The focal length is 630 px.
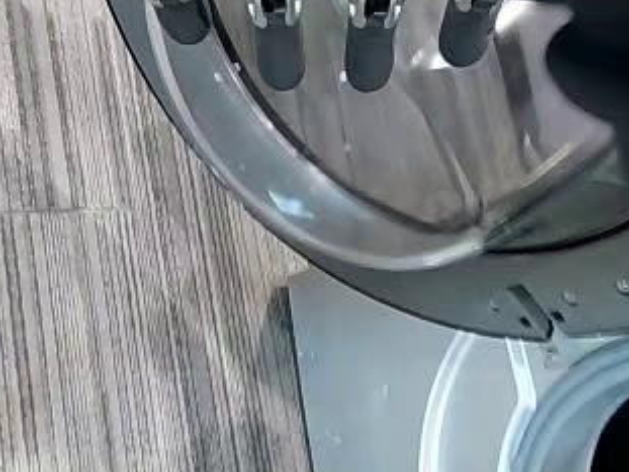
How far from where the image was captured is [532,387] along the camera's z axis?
440 mm

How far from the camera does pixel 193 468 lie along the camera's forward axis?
1.978 ft

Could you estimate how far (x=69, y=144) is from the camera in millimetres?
613

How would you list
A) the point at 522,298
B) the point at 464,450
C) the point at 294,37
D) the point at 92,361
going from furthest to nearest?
the point at 92,361 → the point at 464,450 → the point at 522,298 → the point at 294,37

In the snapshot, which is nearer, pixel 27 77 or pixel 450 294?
pixel 450 294

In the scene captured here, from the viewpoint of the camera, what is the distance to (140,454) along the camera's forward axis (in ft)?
1.915

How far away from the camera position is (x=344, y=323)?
0.593 m

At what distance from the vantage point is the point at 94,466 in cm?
56.4

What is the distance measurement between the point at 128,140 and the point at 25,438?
0.290m

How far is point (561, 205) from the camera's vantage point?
0.331m

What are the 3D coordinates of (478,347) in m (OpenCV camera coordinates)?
(0.124, 0.083, 0.469)

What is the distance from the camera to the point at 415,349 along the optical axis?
1.687 ft

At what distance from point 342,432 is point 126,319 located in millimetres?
230

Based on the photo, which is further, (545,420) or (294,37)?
(545,420)

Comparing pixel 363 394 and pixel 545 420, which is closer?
pixel 545 420

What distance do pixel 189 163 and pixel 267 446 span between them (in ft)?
0.999

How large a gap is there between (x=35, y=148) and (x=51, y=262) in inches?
4.23

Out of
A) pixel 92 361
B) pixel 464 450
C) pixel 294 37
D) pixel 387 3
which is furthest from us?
pixel 92 361

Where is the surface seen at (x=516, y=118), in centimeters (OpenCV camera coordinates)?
(10.4, -6.0, 31.8)

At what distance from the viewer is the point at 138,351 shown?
60.2cm

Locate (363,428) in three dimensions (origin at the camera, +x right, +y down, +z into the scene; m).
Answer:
(0.045, 0.173, 0.570)

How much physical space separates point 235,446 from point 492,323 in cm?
32.6

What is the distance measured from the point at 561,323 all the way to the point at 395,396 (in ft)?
0.639
